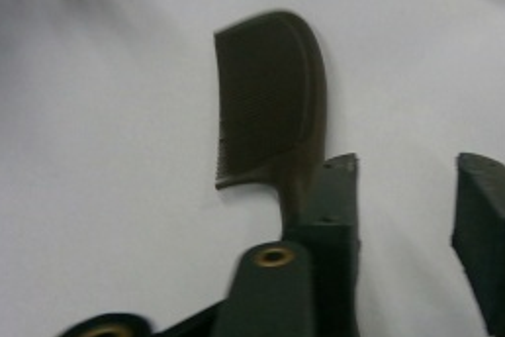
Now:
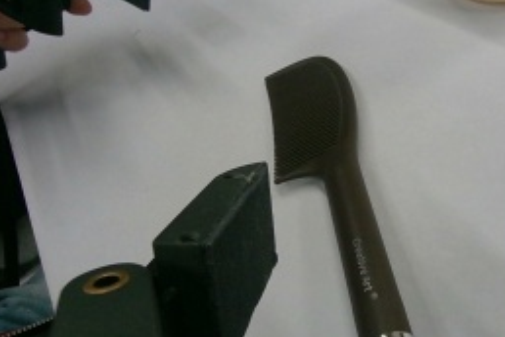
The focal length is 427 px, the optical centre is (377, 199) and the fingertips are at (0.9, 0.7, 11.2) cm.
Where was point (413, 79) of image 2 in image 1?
[402, 53]
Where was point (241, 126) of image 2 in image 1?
[183, 98]
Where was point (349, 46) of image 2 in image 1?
out of view
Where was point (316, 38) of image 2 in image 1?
out of view
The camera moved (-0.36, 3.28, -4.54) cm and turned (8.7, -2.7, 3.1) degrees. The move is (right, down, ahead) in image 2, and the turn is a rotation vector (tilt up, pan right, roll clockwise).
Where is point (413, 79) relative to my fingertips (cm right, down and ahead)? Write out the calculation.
Same point in image 1: (402, 53)
Lens distortion: small
Without the rotation = (402, 53) rotated by (-8.7, 2.7, -3.1) degrees = (415, 120)
Parallax in y = 120 - 79 = 41 px
Pixels from centre = 120 - 199 = -79 px
Depth = (focal length * move down - pixels from centre * move ahead) / parallax = (427 * 3.28 - (-79) * (-4.54)) / 41 = (1400.56 - 358.66) / 41 = 1041.9 / 41 = 25.4 cm
Right of the camera = (x - centre x) * depth / focal length = (413 - 377) * 25.4 / 427 = 2.1 cm
Down from the camera = (y - centre y) * depth / focal length = (79 - 199) * 25.4 / 427 = -7.1 cm
Offset = (right, down, depth) - fingertips = (2.1, -7.1, 25.4) - (0.9, 0.7, 11.2) = (1.2, -7.8, 14.2) cm
Between the fingers? no
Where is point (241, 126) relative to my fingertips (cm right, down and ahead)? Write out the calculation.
Same point in image 1: (183, 98)
Lens distortion: small
Without the rotation = (183, 98) rotated by (-8.7, 2.7, -3.1) degrees = (207, 175)
Parallax in y = 175 - 126 = 49 px
Pixels from centre = 175 - 199 = -24 px
Depth = (focal length * move down - pixels from centre * move ahead) / parallax = (427 * 3.28 - (-24) * (-4.54)) / 49 = (1400.56 - 108.96) / 49 = 1291.6 / 49 = 26.4 cm
Right of the camera = (x - centre x) * depth / focal length = (241 - 377) * 26.4 / 427 = -8.4 cm
Down from the camera = (y - centre y) * depth / focal length = (126 - 199) * 26.4 / 427 = -4.5 cm
Offset = (right, down, depth) - fingertips = (-8.4, -4.5, 26.4) - (0.9, 0.7, 11.2) = (-9.3, -5.2, 15.2) cm
Between the fingers? no
